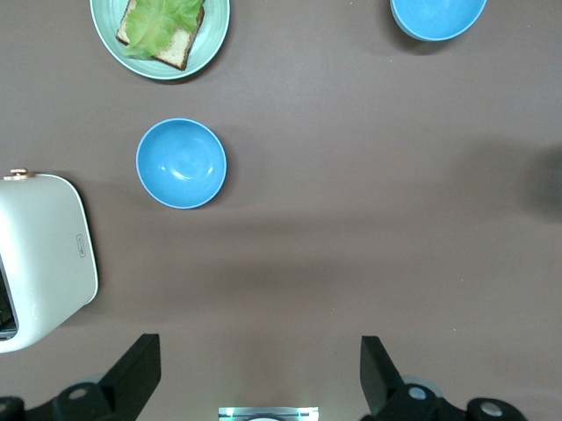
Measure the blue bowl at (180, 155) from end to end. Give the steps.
True size ≈ 13.5 cm
Edge pixels: (181, 118), (181, 208)
Size in the image = 208 - 118 = 90 px
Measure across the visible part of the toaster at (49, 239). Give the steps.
True size ≈ 23.9 cm
Edge pixels: (49, 174), (49, 332)
Size in the image = 332 - 174 = 158 px
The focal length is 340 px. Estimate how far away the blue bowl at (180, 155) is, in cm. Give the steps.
Distance from the camera = focal length * true size / size in the image = 340 * 13.5 / 90 = 51.0 cm
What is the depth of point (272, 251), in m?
0.591
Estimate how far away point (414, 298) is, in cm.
61.2
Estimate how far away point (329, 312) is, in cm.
61.7
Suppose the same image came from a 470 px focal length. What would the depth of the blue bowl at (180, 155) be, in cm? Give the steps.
Distance from the camera = focal length * true size / size in the image = 470 * 13.5 / 90 = 70.5 cm
